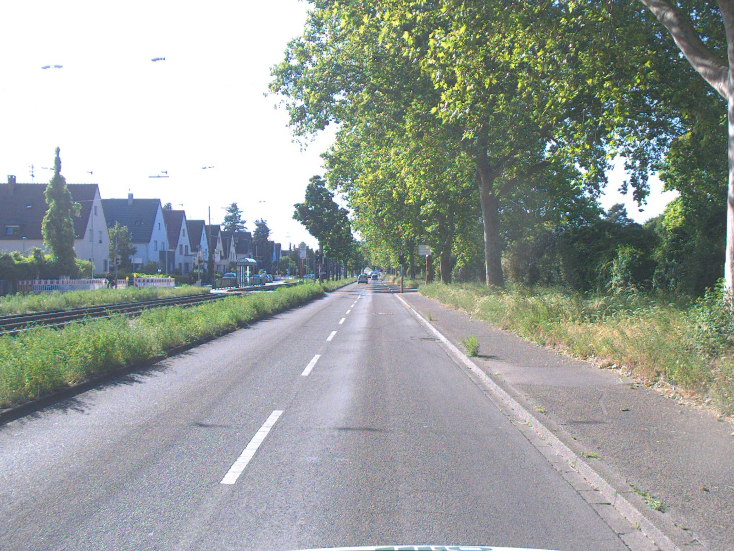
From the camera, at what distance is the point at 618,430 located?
23.3 ft

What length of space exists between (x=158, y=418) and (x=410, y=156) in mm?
20532

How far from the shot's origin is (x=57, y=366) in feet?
31.0

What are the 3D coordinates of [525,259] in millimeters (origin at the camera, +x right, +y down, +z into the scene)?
(11295, -1066, 52510)

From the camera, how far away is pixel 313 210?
7435 centimetres

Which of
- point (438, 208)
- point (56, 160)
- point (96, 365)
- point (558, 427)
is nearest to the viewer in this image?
point (558, 427)

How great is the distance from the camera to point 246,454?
6.54 m

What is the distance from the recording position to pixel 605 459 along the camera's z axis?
604 cm

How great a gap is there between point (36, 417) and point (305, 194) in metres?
67.4

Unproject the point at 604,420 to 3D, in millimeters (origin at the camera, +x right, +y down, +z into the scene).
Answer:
(2450, 1421, 7554)

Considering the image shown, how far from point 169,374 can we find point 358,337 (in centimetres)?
768

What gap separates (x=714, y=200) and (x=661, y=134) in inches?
283

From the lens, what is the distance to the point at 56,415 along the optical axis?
8.55 m

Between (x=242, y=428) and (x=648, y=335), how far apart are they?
5779 millimetres

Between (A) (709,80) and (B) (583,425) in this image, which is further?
(A) (709,80)

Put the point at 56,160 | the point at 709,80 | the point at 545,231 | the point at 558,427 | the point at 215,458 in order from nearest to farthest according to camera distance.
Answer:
1. the point at 215,458
2. the point at 558,427
3. the point at 709,80
4. the point at 545,231
5. the point at 56,160

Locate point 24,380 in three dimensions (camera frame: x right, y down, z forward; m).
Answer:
(-4.01, 1.17, 8.82)

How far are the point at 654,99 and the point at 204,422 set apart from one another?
63.9 ft

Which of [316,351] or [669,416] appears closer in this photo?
[669,416]

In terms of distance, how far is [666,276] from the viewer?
27.2 meters

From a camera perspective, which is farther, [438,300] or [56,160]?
[56,160]

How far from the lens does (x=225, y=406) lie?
29.4ft

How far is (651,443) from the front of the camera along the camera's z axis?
21.3 ft
